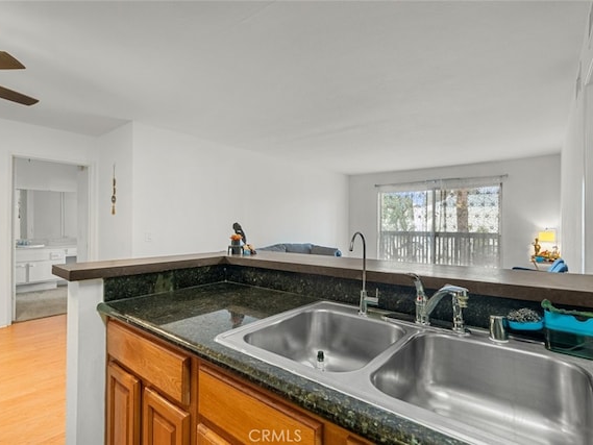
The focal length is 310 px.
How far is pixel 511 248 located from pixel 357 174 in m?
3.45

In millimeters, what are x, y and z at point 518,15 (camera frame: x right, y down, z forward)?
(1297, -1211, 1800)

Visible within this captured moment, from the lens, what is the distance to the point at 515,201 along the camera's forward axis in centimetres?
547

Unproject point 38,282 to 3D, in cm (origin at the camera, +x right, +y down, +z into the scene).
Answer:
(-462, 108, 564)

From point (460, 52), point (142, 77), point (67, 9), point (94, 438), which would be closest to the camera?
point (94, 438)

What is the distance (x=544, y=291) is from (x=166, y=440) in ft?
4.47

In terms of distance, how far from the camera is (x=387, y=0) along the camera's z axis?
1698mm

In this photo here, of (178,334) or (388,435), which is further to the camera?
(178,334)

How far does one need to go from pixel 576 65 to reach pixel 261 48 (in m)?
2.39

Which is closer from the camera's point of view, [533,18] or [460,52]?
[533,18]

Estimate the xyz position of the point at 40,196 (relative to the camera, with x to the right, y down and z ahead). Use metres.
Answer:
(-5.13, -0.52, 6.31)

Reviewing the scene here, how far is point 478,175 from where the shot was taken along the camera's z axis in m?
5.82

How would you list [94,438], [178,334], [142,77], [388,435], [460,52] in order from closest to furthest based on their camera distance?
[388,435] → [178,334] → [94,438] → [460,52] → [142,77]

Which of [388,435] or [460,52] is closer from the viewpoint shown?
[388,435]

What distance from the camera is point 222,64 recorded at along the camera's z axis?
2.41m

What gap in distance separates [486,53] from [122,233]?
4052mm

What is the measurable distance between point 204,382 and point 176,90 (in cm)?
268

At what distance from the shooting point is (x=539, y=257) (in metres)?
4.54

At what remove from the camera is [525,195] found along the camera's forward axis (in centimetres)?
537

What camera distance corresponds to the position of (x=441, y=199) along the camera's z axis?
6.26m

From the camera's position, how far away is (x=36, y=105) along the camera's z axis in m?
3.28

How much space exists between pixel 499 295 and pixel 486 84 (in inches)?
93.1

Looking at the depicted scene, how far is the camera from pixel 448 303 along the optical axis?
3.82 ft
